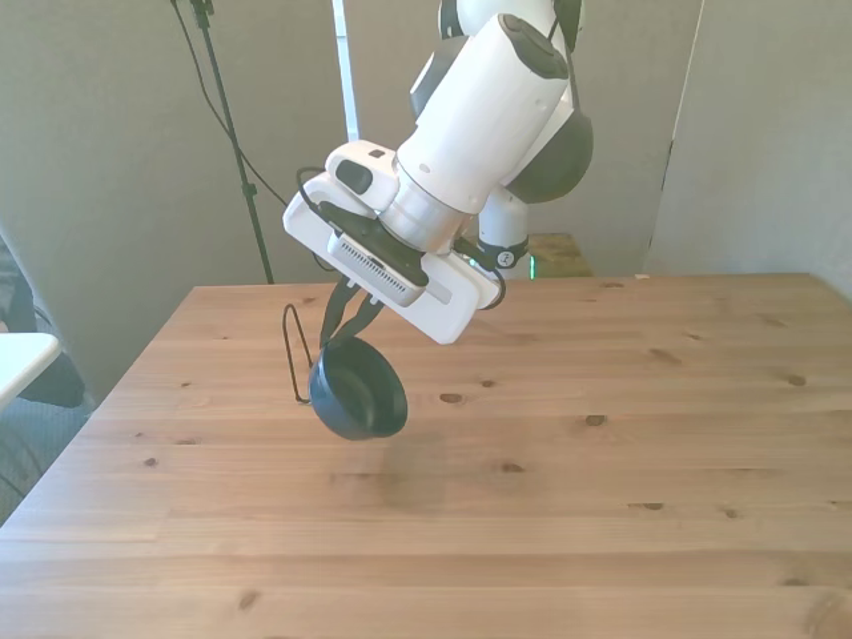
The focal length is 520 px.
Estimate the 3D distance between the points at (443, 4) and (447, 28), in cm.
3.2
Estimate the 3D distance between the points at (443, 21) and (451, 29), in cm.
1.7
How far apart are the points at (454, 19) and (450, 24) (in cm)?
1.1
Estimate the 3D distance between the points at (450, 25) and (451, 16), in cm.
1.7
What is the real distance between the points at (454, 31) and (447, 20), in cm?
1.7
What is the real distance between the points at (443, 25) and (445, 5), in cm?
2.6
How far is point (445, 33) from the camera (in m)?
0.787
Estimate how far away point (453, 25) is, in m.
0.765
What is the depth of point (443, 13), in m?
0.768
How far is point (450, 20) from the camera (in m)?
0.761
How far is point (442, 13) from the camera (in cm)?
77.7
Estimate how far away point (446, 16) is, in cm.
76.4
